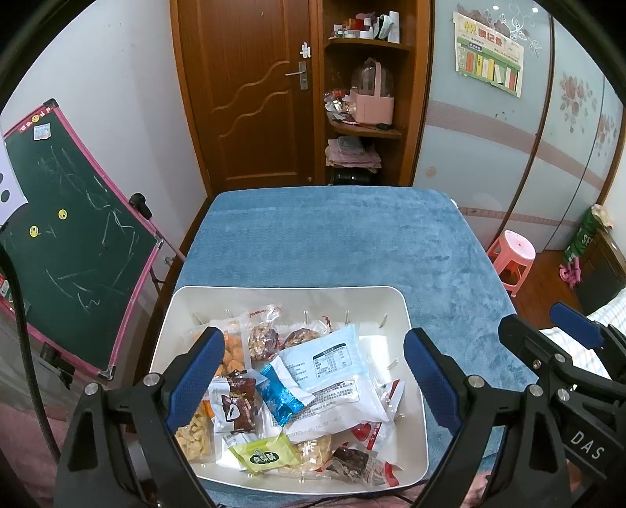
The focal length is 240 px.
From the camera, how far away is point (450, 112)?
2.380 ft

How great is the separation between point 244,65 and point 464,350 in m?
1.674

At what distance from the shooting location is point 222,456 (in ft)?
0.742

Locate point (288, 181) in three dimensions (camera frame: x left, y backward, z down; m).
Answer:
(0.163, -1.721, -0.628)

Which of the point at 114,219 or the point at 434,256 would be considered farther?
the point at 114,219

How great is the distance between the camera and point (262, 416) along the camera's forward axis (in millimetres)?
250

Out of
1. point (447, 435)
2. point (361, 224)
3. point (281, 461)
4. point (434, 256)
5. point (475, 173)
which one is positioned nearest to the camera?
point (281, 461)

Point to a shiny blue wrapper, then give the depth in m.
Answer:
[280,393], 0.231 m

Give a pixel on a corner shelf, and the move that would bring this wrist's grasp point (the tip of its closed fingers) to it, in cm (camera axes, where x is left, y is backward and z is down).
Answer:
[364, 129], offset (-23.8, -79.3, -63.4)

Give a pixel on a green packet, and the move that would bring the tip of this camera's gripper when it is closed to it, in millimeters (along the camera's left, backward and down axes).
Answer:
(264, 453), offset (50, -69, 172)

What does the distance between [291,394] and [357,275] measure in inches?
10.00

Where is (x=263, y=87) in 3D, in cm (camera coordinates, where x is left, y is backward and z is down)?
(29.1, -117.6, -110.3)

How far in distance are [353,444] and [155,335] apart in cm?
118.3

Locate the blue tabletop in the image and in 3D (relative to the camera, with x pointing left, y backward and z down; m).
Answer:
[333, 242], at (-0.045, -0.485, -0.045)

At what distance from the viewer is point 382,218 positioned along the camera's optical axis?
0.536 metres

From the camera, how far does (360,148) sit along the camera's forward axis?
4.016 feet

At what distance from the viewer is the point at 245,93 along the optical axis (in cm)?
119.6

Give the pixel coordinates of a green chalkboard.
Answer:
(67, 231)

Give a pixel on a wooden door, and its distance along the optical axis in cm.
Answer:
(243, 90), 117.9 cm

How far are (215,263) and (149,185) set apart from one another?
37.80 inches

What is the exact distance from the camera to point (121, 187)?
31.75 inches

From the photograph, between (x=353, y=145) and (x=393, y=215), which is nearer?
(x=393, y=215)

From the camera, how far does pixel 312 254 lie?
465 mm
